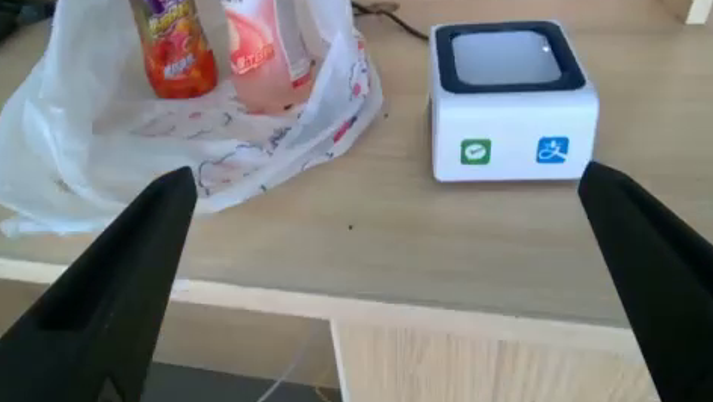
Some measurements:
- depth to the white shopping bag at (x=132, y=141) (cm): 39.3
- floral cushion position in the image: not in the image
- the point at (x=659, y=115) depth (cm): 38.6
